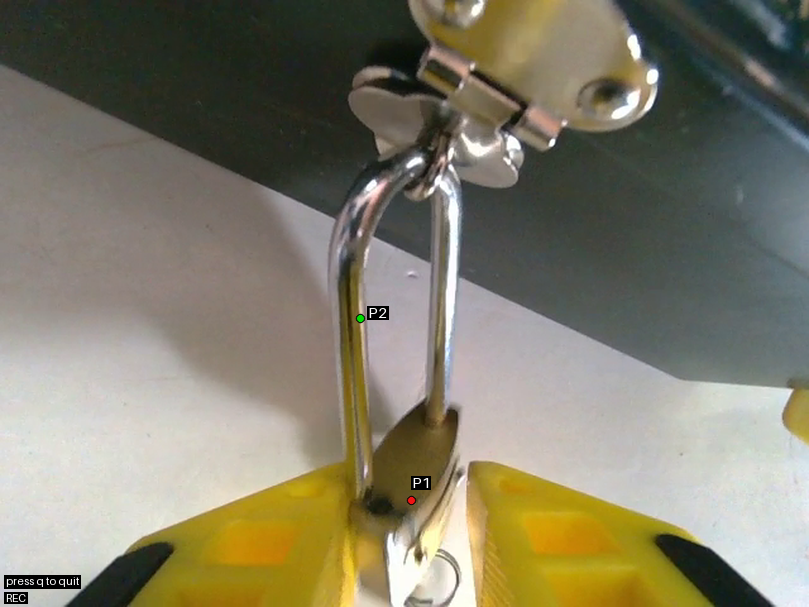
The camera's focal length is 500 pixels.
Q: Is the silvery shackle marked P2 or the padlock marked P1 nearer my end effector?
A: the padlock
